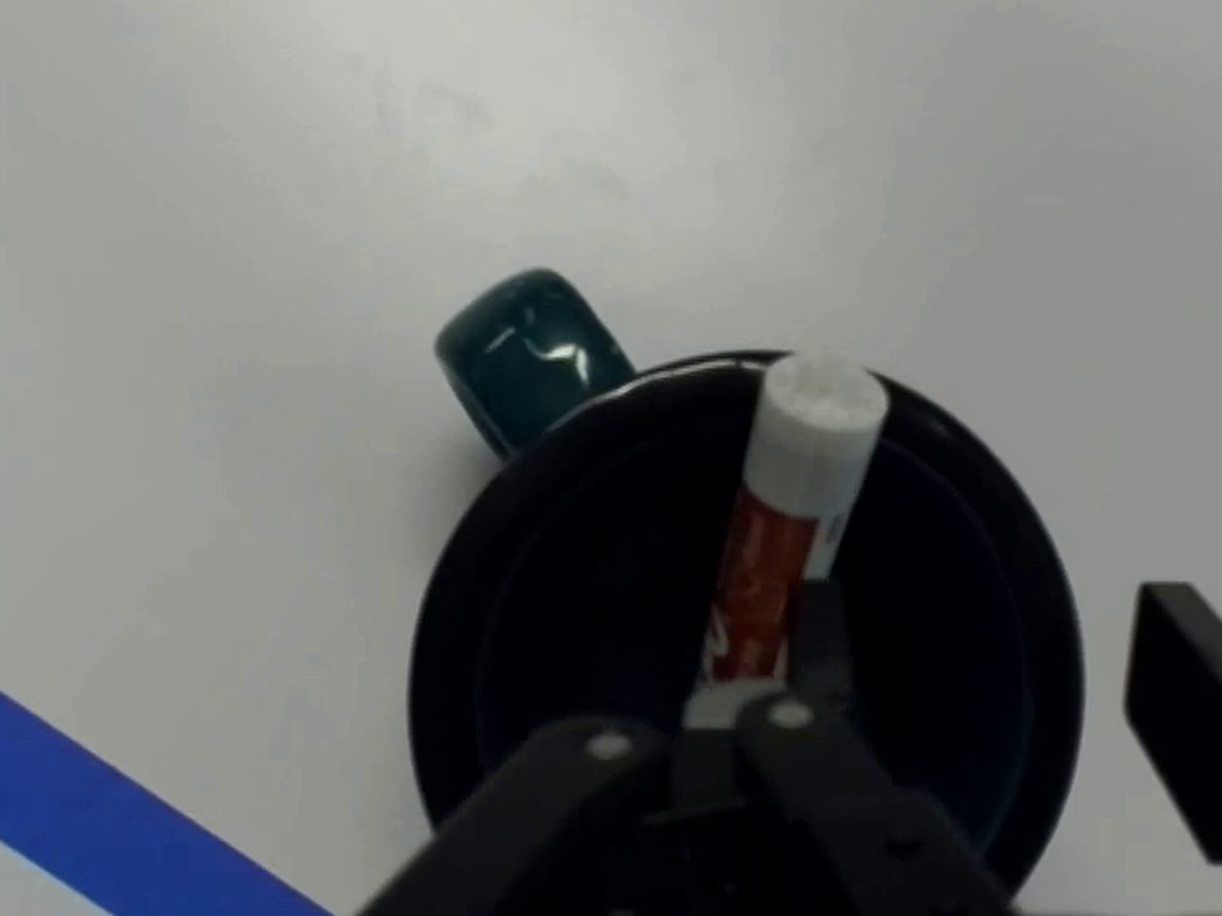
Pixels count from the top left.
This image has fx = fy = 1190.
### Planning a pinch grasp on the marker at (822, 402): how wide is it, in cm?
Maybe 1.7 centimetres.

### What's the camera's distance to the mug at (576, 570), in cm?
The depth is 18.5 centimetres.

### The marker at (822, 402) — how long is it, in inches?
around 2.0 inches

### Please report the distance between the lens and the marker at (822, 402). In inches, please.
Maybe 6.7 inches.

